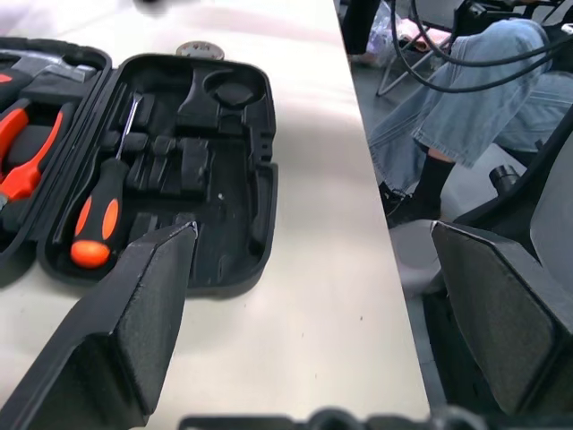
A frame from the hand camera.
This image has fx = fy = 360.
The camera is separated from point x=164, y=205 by 26 centimeters.
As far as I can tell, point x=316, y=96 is 38 centimeters from the camera.
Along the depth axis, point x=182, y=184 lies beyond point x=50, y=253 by 5 centimeters.
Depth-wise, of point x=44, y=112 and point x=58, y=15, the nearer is point x=44, y=112.
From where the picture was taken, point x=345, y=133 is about 35 centimeters away.
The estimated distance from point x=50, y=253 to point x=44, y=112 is 15 centimeters.
